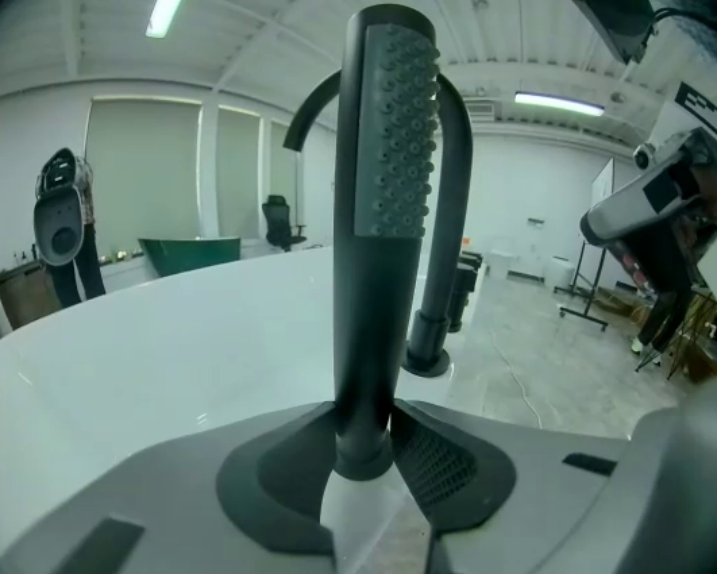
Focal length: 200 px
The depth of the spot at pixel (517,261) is 3.186 m.
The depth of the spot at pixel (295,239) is 3.132 m.
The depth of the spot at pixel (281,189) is 3.423 m.
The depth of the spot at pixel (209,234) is 2.555 m.
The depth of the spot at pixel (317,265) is 0.833 m.
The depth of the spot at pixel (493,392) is 0.822 m.
